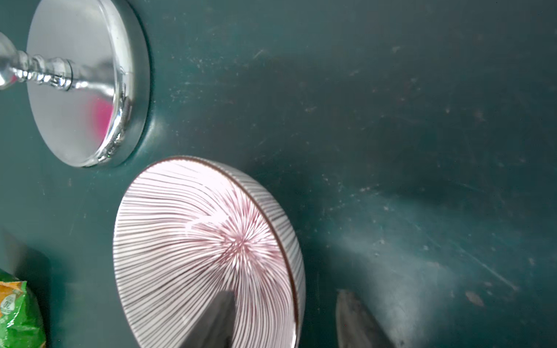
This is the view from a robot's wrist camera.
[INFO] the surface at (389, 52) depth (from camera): 0.13 meters
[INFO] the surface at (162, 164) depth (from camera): 0.12 meters
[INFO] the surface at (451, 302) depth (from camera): 0.12 meters
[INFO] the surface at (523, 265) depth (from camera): 0.11 meters
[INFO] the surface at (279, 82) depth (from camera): 0.15 meters
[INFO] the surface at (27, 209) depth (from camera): 0.31 meters
